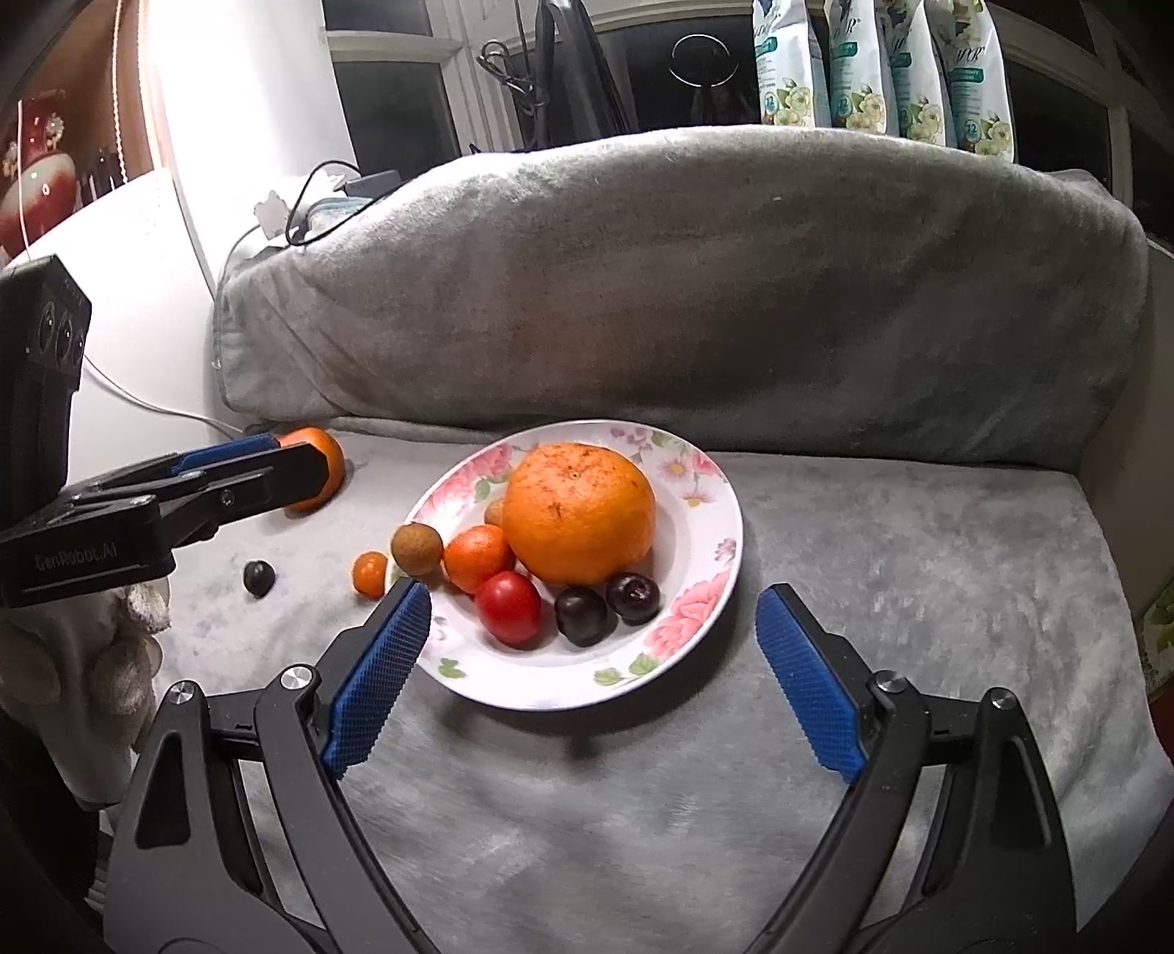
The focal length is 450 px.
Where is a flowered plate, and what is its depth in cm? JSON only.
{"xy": [695, 558], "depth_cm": 20.1}
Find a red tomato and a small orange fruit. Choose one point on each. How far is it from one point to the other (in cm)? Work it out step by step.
Red tomato: pixel (507, 601), depth: about 18.9 cm
Small orange fruit: pixel (368, 574), depth: about 23.4 cm
Offset in the image plane: about 9.3 cm
Depth offset = 23.4 - 18.9 = 4.5 cm
Total distance = sqrt(offset in the image plane^2 + depth offset^2) = sqrt(9.3^2 + 4.5^2) = 10.3 cm
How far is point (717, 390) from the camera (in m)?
0.26
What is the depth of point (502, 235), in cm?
22.8
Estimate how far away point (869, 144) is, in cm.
14.6
